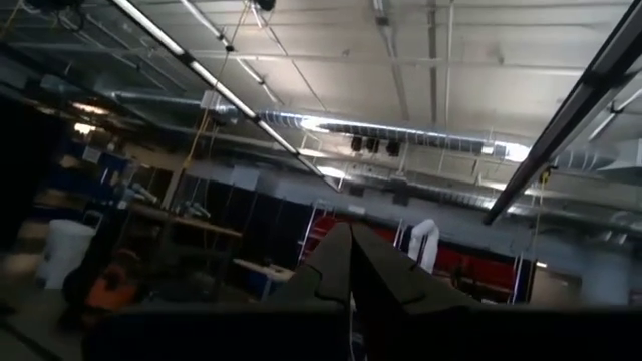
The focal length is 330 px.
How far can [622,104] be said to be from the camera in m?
2.443

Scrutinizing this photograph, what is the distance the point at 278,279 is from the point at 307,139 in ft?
7.740

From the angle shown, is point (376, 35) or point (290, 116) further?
point (290, 116)

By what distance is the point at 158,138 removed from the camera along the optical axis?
5204mm

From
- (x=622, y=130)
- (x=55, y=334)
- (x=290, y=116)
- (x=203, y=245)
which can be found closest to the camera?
(x=55, y=334)

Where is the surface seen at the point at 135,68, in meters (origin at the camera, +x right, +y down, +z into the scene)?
(-2.734, -1.674, 4.697)

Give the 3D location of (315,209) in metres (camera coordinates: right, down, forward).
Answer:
(-0.104, 0.342, 4.337)

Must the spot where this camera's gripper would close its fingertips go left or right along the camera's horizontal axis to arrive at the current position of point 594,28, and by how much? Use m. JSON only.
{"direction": "right", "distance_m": 1.785}

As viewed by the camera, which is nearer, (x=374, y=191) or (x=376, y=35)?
(x=376, y=35)

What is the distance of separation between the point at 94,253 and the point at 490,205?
433.2 cm

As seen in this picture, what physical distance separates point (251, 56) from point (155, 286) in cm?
266.1

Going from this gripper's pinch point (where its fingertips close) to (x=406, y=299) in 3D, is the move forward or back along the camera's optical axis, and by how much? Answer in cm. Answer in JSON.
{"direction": "back", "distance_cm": 5.0}

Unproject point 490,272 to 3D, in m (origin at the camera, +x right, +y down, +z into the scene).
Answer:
(1.902, 1.014, 3.680)

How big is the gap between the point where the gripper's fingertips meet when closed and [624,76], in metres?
2.029

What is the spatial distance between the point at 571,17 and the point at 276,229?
11.578 ft

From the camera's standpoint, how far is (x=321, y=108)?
4317mm

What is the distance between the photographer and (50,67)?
15.943 ft

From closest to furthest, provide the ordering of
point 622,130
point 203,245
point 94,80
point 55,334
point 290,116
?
point 55,334 < point 622,130 < point 203,245 < point 290,116 < point 94,80

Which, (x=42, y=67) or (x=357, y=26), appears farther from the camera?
(x=42, y=67)

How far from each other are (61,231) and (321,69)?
305.1cm

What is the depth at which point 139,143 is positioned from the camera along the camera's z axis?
16.817ft

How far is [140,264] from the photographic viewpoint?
276.1 cm

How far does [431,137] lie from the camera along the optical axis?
12.051 feet

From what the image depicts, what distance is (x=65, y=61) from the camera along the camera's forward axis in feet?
16.619

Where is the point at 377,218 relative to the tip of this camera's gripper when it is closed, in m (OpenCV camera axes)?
(0.688, 0.427, 4.064)

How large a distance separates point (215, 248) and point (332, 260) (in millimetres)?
3952

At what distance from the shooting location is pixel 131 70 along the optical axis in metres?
4.773
